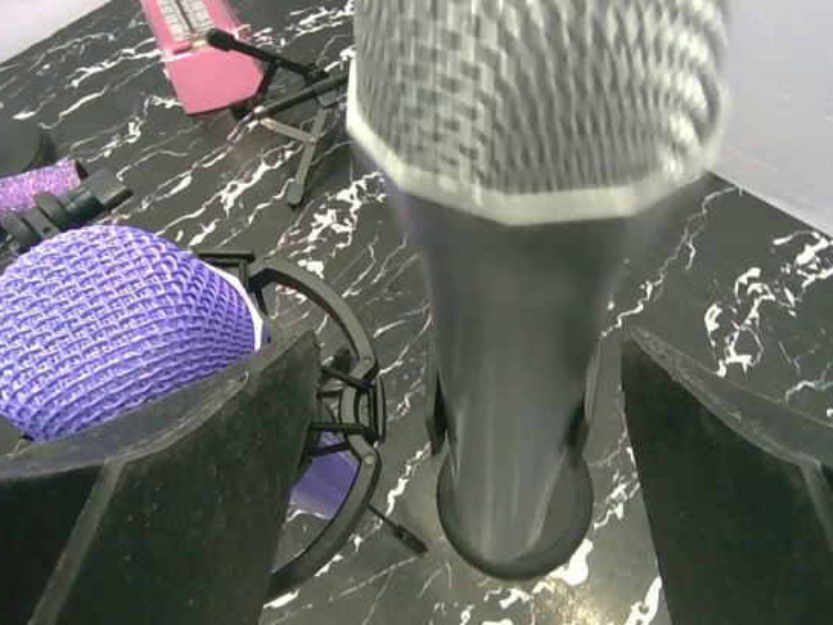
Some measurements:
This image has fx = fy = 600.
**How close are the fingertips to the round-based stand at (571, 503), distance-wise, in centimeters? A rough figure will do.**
31

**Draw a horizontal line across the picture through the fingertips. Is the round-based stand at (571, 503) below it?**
yes

